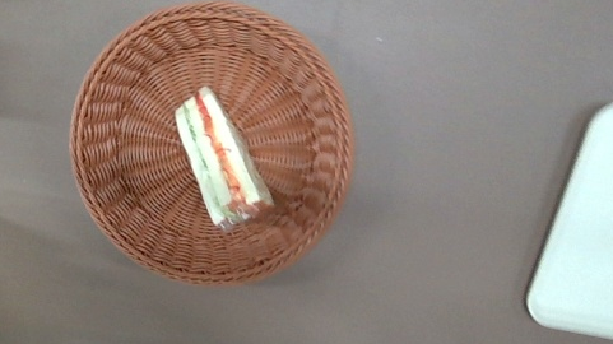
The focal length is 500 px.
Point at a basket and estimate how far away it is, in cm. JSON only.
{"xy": [129, 152], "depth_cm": 55.6}
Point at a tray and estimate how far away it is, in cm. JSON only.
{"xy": [599, 228], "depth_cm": 56.1}
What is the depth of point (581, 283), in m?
0.578
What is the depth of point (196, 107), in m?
0.507
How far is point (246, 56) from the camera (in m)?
0.523
